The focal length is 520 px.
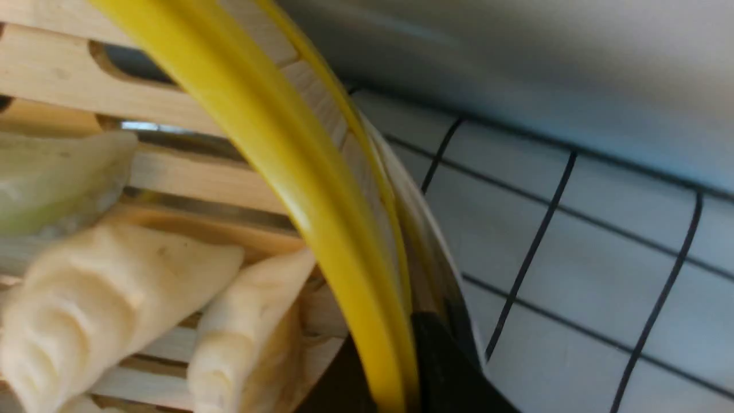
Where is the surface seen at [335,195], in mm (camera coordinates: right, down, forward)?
(-6, -3, 69)

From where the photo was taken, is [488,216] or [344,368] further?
[488,216]

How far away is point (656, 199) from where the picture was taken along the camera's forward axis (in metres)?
0.19

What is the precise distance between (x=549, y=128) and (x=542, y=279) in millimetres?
56

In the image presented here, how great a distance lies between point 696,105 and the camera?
0.17 m

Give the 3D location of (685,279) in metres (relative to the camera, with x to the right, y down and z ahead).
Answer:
(0.106, 0.022, 0.181)

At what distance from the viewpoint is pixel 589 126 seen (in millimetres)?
192

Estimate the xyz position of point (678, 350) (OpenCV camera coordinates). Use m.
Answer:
(0.103, 0.046, 0.179)

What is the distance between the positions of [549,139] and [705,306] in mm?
78

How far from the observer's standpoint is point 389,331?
7.6 cm

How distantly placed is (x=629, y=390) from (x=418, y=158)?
4.40 inches

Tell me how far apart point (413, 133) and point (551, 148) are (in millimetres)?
53

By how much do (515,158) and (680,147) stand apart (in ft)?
0.18

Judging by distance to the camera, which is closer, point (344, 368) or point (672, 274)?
point (344, 368)

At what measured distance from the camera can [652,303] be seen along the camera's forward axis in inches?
7.17

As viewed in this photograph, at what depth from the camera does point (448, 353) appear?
9.4 centimetres

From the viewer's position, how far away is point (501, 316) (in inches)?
7.55

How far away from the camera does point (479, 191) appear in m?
0.20

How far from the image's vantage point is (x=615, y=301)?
185mm

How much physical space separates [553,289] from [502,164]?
50 mm
